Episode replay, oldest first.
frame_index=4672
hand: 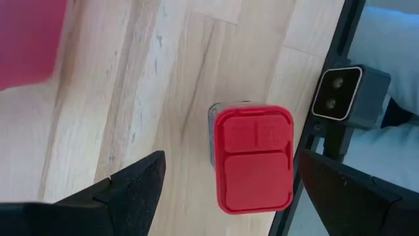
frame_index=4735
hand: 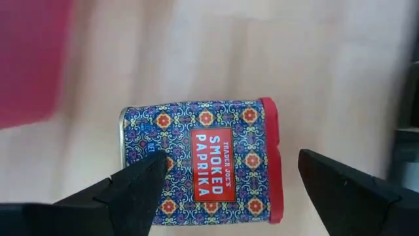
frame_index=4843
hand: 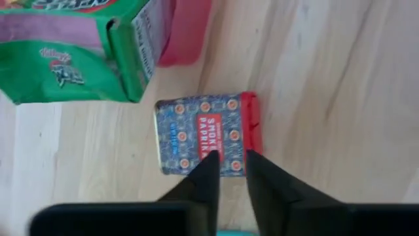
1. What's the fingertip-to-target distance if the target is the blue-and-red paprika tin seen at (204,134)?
6.4 centimetres
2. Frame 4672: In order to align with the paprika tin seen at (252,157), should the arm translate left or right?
Right
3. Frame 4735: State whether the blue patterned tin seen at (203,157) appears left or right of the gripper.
Left
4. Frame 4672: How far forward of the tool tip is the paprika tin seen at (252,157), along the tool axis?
1.4 centimetres
